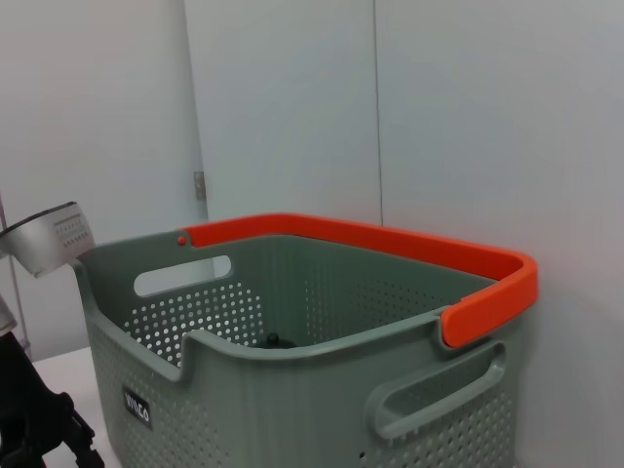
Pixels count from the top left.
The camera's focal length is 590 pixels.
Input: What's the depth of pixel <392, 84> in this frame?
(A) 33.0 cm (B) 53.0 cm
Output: B
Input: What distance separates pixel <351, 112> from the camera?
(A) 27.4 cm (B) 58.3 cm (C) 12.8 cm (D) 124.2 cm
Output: B
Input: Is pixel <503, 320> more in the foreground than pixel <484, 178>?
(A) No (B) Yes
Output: B
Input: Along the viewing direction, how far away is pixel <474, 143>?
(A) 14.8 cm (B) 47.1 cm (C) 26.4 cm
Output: B
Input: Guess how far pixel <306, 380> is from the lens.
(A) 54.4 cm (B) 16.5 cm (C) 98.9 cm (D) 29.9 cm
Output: D
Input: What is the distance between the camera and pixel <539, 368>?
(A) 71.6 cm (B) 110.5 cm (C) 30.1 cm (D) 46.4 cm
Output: D
